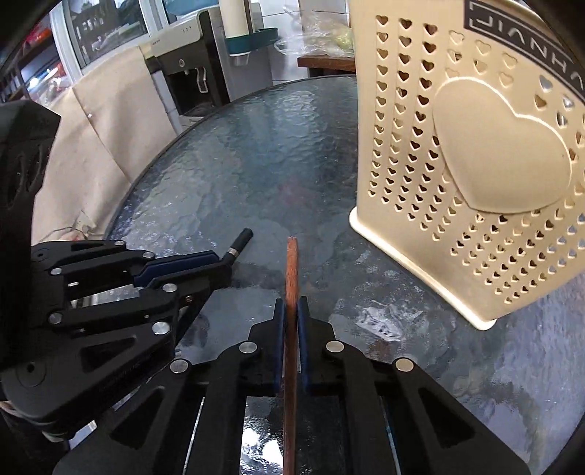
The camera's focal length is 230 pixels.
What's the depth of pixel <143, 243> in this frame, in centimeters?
17.8
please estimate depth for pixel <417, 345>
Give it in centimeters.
10.9
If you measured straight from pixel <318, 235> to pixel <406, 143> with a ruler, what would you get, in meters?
0.093
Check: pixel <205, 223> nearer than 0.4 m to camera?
yep
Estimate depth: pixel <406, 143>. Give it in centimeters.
7.8
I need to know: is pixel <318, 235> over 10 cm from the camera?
yep
